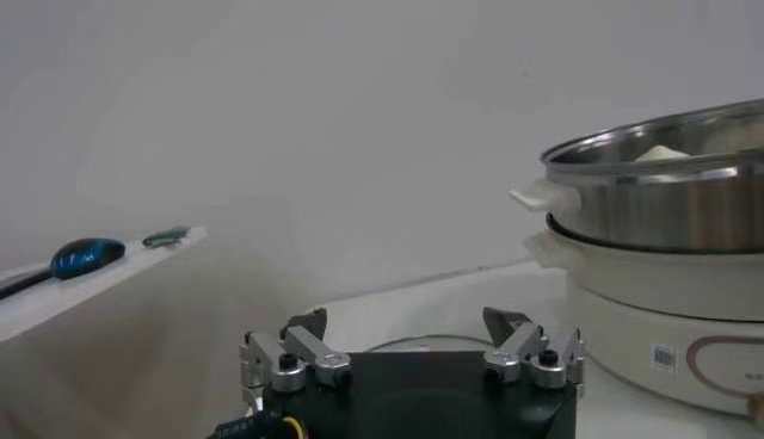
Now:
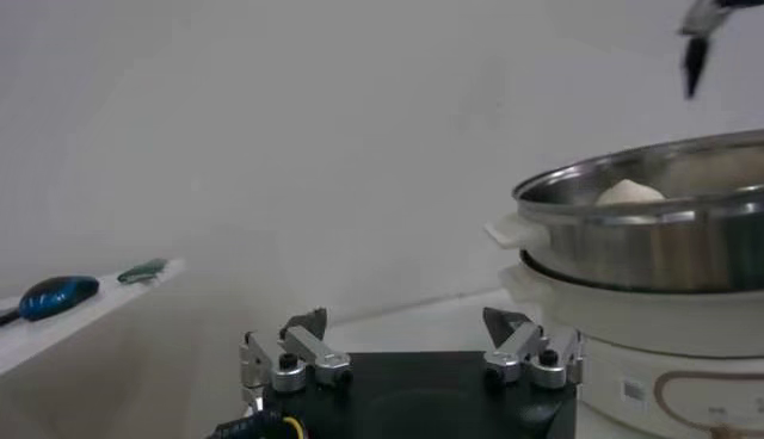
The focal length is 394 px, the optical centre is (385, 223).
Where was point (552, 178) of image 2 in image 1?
[582, 145]
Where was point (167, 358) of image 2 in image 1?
[190, 325]
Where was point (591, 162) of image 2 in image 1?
[624, 130]
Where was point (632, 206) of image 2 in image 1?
[669, 164]
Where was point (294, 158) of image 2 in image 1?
[314, 127]
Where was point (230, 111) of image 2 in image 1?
[251, 79]
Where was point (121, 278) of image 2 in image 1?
[146, 242]
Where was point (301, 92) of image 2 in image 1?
[322, 59]
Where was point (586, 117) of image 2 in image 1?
[617, 86]
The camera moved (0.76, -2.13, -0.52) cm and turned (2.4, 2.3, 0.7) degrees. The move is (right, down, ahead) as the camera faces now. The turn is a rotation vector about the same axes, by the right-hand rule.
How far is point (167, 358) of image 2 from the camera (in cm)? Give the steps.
Match in image 1: (190, 325)
Lens distortion: small
With the camera's turn undone = (190, 325) rotated by (-2.4, -2.3, -0.7) degrees = (169, 348)
Shift in y = 348 - 358 = -10 px
Pixels from centre = 348 - 223 = 125 px
Depth = (focal length * move down - pixels from centre * move ahead) / shift = (394 * (-2.13) - 125 * (-0.52)) / (-10) = (-839.22 - (-65)) / (-10) = -774.22 / (-10) = 77.4 cm
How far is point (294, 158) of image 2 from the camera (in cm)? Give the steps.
Match in image 1: (314, 127)
Lens distortion: small
With the camera's turn undone = (314, 127) rotated by (-2.4, -2.3, -0.7) degrees = (297, 145)
Shift in y = 145 - 158 = -13 px
Pixels from centre = 145 - 223 = -78 px
Depth = (focal length * move down - pixels from centre * move ahead) / shift = (394 * (-2.13) - (-78) * (-0.52)) / (-13) = (-839.22 - 40.56) / (-13) = -879.78 / (-13) = 67.7 cm
